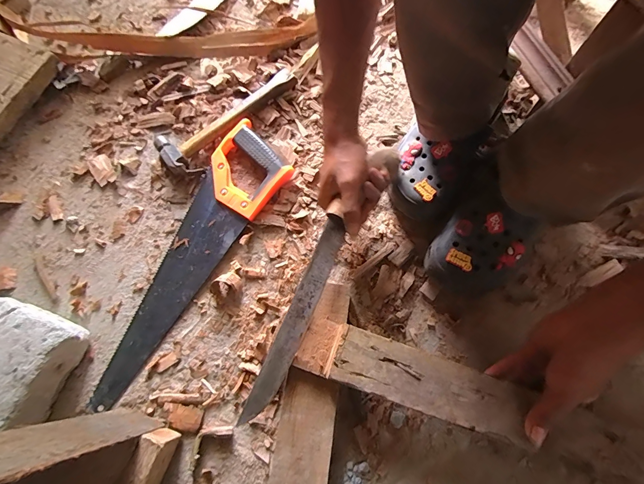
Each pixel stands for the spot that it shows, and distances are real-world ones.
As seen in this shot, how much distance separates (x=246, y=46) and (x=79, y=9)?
0.362 meters

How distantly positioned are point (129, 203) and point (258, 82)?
11.25 inches

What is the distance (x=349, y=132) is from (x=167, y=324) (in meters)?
0.338

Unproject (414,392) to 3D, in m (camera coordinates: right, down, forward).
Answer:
(0.095, 0.155, 0.350)

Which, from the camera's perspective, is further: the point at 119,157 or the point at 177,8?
the point at 177,8

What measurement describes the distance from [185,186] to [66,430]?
334 millimetres

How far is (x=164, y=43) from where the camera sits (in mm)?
587

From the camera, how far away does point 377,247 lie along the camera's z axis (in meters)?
0.478

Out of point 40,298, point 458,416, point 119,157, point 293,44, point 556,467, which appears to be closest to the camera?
point 458,416

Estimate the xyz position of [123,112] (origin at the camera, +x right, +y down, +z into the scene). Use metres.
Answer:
(-0.334, -0.218, 0.570)

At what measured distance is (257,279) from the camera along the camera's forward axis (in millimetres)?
465

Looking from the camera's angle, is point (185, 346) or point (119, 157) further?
point (119, 157)

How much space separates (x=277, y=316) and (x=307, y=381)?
9.7cm

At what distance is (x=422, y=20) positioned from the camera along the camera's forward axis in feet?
0.858

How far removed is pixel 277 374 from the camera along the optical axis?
365 millimetres

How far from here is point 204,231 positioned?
483mm

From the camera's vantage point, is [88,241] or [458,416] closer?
[458,416]

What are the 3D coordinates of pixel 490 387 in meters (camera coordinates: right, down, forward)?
(0.178, 0.153, 0.357)

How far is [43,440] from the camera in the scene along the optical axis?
0.873ft

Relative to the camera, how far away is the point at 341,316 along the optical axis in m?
0.409

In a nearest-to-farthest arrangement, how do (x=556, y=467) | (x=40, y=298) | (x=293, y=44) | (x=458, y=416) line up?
(x=458, y=416)
(x=556, y=467)
(x=40, y=298)
(x=293, y=44)

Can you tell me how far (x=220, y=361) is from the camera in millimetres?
431

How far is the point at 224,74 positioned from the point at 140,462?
1.864 feet
